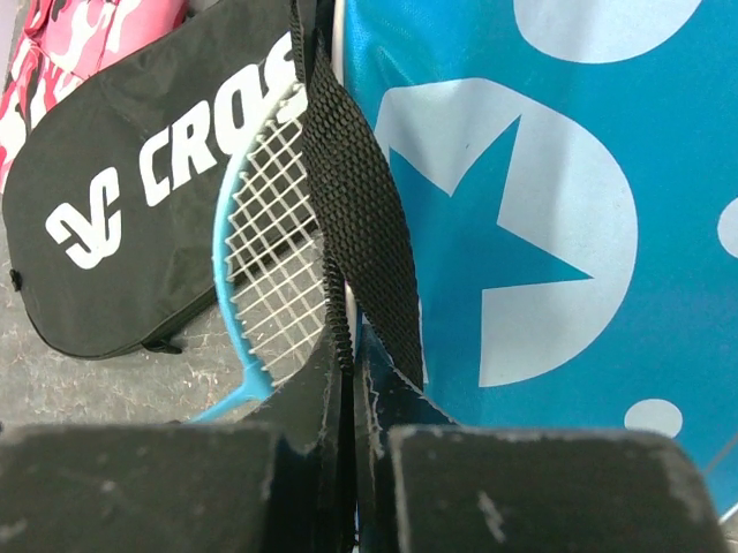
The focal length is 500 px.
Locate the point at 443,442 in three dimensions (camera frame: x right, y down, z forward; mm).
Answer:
(5, 11, 34)

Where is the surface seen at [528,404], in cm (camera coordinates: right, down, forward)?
(7.7, 6.2, 24.3)

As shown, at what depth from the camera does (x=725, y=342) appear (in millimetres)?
212

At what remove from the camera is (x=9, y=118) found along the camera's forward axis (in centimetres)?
55.4

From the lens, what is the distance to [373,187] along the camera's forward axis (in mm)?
119

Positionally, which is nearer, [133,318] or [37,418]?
[133,318]

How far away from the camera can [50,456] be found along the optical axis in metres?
0.033

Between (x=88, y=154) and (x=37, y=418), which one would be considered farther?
(x=37, y=418)

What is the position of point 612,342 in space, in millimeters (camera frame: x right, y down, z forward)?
(111, 30, 230)

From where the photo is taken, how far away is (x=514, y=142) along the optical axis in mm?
227

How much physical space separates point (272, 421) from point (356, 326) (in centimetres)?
5.0

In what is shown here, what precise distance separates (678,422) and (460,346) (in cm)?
9.9

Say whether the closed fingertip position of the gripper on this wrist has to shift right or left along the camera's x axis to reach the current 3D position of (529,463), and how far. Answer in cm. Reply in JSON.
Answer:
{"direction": "right", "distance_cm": 1.6}

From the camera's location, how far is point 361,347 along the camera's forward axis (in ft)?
0.388

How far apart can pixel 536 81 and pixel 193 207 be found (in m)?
0.250

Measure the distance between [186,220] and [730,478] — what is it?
35.1cm

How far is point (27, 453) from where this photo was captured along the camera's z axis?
0.033 meters

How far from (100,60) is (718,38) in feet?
1.452

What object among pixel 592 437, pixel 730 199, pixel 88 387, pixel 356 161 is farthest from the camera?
pixel 88 387

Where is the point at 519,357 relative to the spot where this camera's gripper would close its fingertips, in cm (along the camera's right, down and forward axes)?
(7.8, 2.2, 9.4)

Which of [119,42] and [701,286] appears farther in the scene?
[119,42]

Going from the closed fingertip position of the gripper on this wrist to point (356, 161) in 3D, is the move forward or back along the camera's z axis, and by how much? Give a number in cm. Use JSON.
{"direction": "back", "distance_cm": 3.2}

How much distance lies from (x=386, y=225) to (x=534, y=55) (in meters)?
0.146

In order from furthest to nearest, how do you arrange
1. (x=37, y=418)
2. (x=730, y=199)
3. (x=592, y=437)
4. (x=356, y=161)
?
(x=37, y=418) > (x=730, y=199) > (x=356, y=161) > (x=592, y=437)

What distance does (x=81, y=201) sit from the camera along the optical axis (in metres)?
0.430

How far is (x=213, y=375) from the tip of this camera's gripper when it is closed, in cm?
27.6

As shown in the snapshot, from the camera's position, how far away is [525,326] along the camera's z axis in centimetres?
24.1
